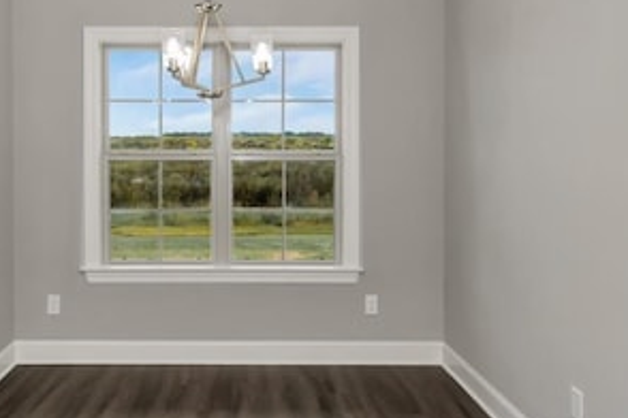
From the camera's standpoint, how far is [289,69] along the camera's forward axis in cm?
514

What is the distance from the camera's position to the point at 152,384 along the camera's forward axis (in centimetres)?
463

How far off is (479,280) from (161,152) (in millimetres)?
2137

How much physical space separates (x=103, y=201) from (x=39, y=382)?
1.18 metres

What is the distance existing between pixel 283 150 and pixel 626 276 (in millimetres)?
2751

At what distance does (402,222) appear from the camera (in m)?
5.17

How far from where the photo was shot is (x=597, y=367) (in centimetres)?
307

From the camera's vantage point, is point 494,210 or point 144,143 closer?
point 494,210

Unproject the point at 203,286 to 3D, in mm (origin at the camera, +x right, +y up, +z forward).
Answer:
(-712, -496, 5103)

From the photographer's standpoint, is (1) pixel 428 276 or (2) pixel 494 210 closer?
(2) pixel 494 210

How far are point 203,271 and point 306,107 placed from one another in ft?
4.11

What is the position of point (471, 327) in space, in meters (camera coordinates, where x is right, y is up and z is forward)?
(0.87, -0.66, 4.64)

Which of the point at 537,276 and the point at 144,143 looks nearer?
the point at 537,276

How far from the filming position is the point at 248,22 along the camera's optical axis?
16.4 feet

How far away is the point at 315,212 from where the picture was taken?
5.25 meters

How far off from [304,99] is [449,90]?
0.92 m

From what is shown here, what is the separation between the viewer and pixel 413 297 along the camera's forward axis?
5.21 meters

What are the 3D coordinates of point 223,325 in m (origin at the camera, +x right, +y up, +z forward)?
(-0.59, -0.74, 5.13)

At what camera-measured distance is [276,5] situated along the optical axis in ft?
16.4

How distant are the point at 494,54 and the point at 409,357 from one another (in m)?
2.05

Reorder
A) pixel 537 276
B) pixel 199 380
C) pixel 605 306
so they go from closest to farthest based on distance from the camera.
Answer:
pixel 605 306 → pixel 537 276 → pixel 199 380

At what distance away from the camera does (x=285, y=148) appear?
5.20m

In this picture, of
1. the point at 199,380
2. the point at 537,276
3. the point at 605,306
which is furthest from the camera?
the point at 199,380
